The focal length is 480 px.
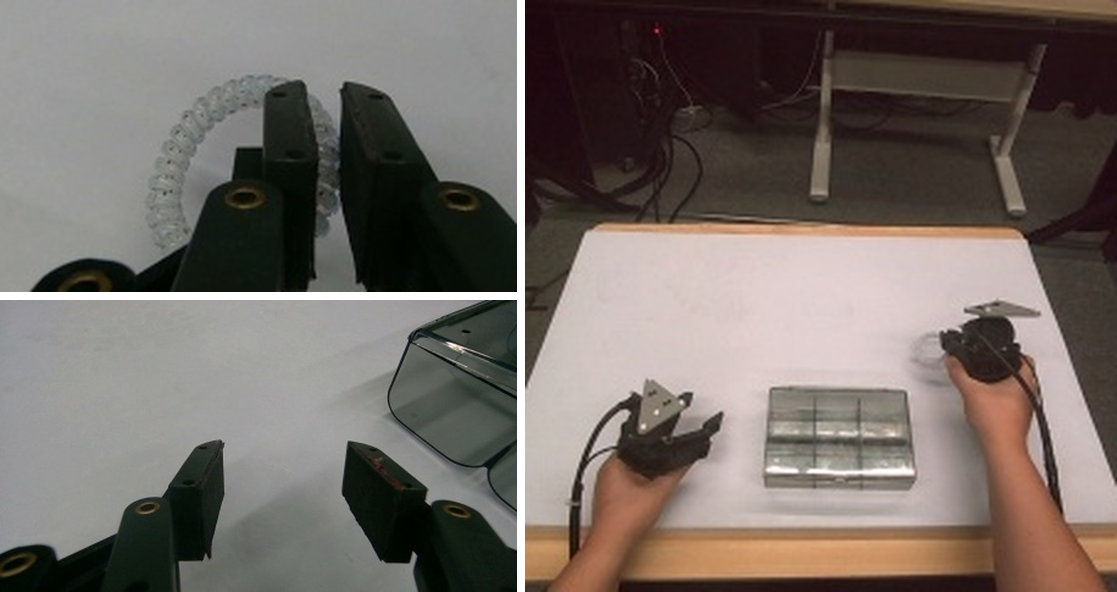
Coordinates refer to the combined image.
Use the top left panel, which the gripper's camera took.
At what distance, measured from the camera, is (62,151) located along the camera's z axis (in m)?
0.17

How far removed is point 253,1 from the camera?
0.628 feet

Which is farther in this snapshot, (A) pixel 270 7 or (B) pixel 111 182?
(A) pixel 270 7

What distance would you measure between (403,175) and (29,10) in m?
0.18

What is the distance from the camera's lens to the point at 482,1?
7.20 inches

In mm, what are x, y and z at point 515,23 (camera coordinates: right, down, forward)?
(99, -47, 177)

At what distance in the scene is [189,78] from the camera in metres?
0.18

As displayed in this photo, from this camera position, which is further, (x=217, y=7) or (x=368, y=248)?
(x=217, y=7)

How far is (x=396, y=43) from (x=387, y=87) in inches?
0.82

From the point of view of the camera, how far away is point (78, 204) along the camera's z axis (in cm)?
15.7

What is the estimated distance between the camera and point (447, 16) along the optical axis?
18.1 cm

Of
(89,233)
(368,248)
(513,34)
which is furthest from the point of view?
(513,34)

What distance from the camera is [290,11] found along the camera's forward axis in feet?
0.61

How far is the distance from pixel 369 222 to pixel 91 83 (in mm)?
132

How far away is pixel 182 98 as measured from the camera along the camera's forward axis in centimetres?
17.3

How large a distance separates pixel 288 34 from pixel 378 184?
0.12m

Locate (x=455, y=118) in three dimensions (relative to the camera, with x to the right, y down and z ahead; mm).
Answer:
(68, -9, 161)

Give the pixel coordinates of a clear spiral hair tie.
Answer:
(180, 140)
